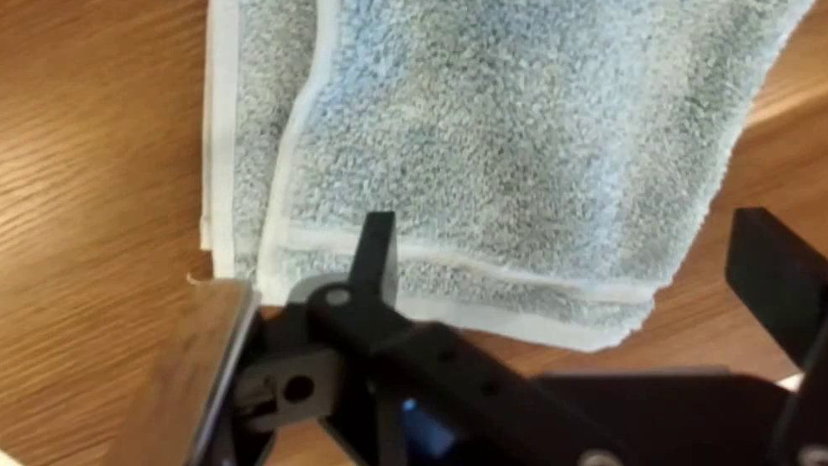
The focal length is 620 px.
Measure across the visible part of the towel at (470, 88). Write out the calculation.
Actual size ≈ 15.0 cm
Edges: (308, 69), (743, 121)
Size in the image = √((743 - 308)² + (121 - 69)²) = 438 px
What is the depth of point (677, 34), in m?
0.21
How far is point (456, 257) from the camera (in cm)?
23.1
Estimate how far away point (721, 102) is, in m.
0.21
